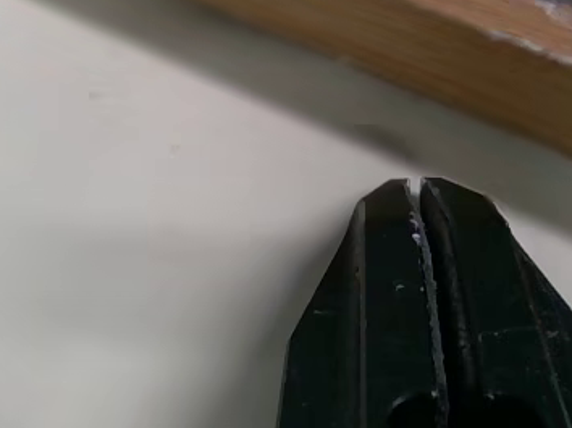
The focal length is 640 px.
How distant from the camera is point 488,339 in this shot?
0.06 meters

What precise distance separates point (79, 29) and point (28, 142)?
2.5 centimetres

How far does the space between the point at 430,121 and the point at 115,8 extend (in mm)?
64

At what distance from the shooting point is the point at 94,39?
0.12m

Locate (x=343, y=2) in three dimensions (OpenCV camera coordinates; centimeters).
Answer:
(0.9, -3.2, 9.4)

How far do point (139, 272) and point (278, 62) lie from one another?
1.73 inches

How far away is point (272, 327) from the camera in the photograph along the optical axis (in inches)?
3.75

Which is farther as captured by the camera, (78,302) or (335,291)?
(78,302)

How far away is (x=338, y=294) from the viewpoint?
0.07 metres

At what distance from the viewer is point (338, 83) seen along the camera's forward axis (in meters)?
0.11

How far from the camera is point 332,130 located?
10.8cm

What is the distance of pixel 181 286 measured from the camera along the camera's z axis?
0.10 metres

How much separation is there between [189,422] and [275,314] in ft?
0.06

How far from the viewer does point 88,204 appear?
106mm

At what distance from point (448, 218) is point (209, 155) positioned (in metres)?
0.04

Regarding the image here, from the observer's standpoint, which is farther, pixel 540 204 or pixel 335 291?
pixel 540 204

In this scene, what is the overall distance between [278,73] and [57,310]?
0.05m

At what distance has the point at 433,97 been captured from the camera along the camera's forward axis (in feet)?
0.33

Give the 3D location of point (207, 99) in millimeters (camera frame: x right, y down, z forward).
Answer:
(-14, -20, 113)

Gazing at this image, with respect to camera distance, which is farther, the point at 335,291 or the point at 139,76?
the point at 139,76

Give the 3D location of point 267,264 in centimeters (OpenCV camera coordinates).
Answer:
(-0.3, 0.7, 9.9)
